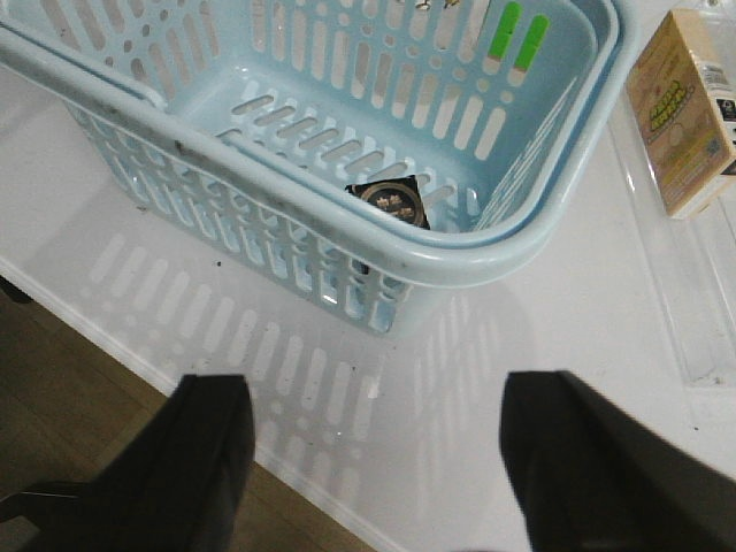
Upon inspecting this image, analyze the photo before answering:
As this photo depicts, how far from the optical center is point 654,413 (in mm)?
395

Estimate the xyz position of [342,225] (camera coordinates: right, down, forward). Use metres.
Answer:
(-0.009, -0.015, 0.228)

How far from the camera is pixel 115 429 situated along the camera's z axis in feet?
3.575

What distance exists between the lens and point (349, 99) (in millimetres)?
471

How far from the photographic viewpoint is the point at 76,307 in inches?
15.41

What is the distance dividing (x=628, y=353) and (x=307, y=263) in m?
0.245

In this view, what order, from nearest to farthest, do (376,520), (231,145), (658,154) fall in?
(231,145), (376,520), (658,154)

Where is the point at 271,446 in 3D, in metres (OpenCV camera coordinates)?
(-0.059, 0.117, 0.361)

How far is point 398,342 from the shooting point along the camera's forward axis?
40.2cm

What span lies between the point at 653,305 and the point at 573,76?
0.202m

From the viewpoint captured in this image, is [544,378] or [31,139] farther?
[31,139]

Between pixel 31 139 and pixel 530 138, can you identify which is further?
pixel 31 139

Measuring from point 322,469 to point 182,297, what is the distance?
0.504 ft

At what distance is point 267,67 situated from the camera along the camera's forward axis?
48.9 centimetres

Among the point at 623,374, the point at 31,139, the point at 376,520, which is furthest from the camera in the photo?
the point at 31,139

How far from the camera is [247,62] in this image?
492 mm

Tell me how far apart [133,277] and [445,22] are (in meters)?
0.278

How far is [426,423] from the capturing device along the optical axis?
0.377 m

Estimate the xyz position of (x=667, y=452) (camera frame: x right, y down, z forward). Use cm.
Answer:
(4.3, 2.7, 8.0)

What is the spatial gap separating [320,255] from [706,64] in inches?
13.69

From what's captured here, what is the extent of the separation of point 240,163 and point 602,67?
0.613 feet

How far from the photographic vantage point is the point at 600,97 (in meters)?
0.275

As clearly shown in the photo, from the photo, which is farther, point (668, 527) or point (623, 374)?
point (623, 374)
